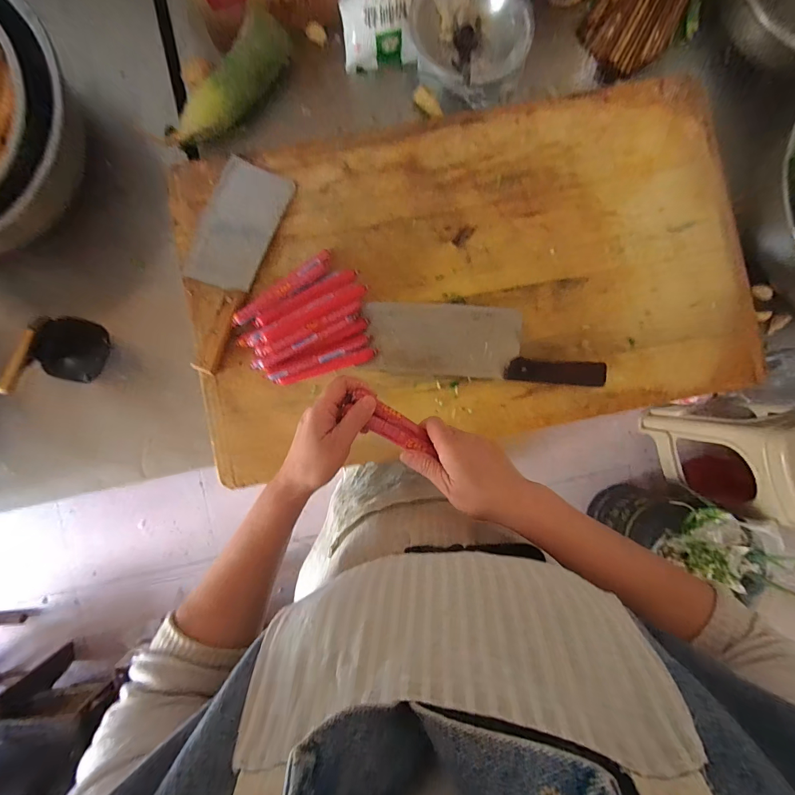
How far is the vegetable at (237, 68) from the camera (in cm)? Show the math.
Edge pixels: (273, 16), (178, 145)
Physical span ≈ 22.5 cm
Span in the image = √((273 - 178)² + (145 - 16)²) = 160 px
Focal length ≈ 370 px
Depth = focal length × physical span / span in the image = 370 × 22.5 / 160 = 52.0 cm
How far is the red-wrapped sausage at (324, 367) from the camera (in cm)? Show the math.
Edge pixels: (274, 383), (375, 353)
Physical span ≈ 13.5 cm
Span in the image = √((375 - 274)² + (383 - 353)²) = 105 px
Depth = focal length × physical span / span in the image = 370 × 13.5 / 105 = 47.6 cm
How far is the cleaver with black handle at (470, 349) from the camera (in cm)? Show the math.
Edge pixels: (374, 349), (603, 363)
Physical span ≈ 30.2 cm
Span in the image = √((603 - 374)² + (363 - 349)²) = 229 px
Depth = focal length × physical span / span in the image = 370 × 30.2 / 229 = 48.8 cm
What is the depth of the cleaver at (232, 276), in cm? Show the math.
Edge pixels: (283, 175), (197, 369)
Physical span ≈ 26.7 cm
Span in the image = √((283 - 197)² + (369 - 175)²) = 212 px
Depth = focal length × physical span / span in the image = 370 × 26.7 / 212 = 46.6 cm
